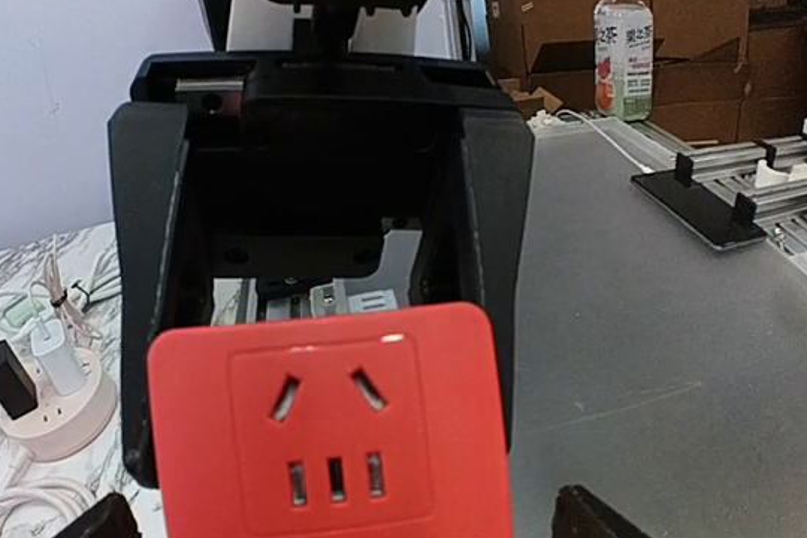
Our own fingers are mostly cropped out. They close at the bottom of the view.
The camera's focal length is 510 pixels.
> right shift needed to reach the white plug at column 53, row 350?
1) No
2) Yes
1
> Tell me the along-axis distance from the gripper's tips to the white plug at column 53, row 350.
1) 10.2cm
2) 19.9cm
2
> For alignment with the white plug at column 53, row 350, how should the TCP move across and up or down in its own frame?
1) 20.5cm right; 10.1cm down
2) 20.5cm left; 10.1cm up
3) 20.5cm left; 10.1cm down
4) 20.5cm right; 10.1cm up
3
